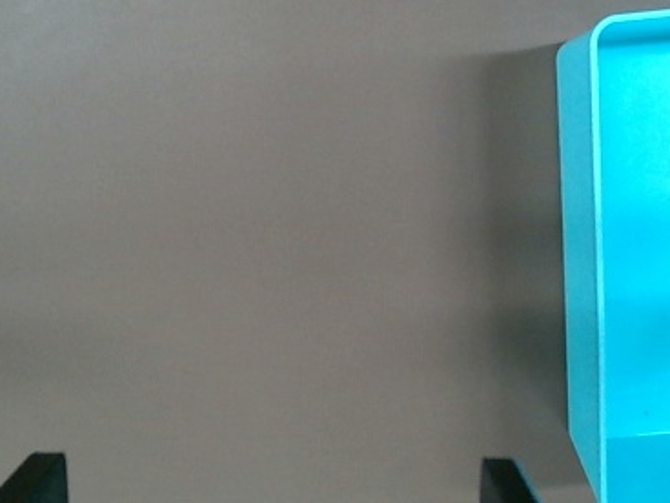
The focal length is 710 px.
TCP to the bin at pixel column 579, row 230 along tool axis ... 11.4 inches
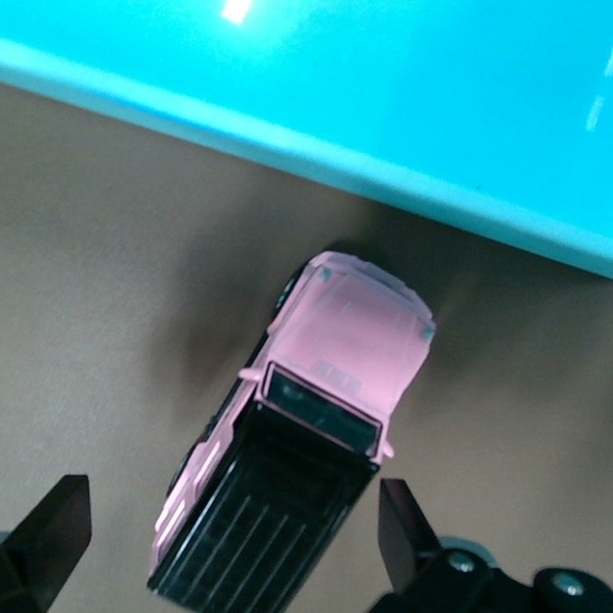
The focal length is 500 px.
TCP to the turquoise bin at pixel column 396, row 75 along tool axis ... 1.2 inches
